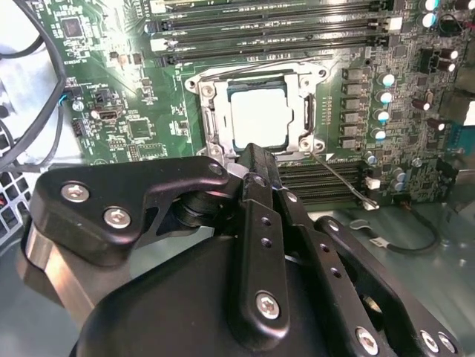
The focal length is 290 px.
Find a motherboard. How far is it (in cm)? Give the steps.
Location: (346, 85)
Endpoints: (67, 103), (469, 103)
Size in pixels = 469 - 67 = 402 px
Actual size ≈ 28.8 cm
Depth = focal length × actual size / size in pixels = 290 × 28.8 / 402 = 20.8 cm
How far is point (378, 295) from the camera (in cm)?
9.5
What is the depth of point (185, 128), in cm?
23.2
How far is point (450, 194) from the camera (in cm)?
25.2
